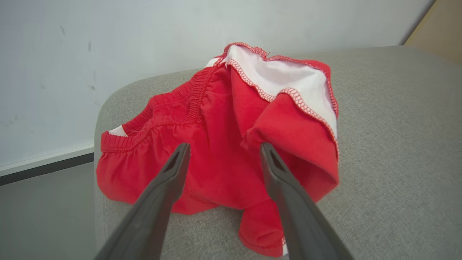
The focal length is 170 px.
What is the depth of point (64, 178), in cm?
47.5
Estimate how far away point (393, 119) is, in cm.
21.1
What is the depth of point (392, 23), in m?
0.54
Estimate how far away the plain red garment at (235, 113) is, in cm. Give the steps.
Real span ≈ 15.3 cm
Endpoints: (200, 211), (260, 48)
Span in the image = √((260 − 200)² + (211 − 48)²) = 174 px
Depth = focal length × real span / span in the image = 170 × 15.3 / 174 = 14.9 cm
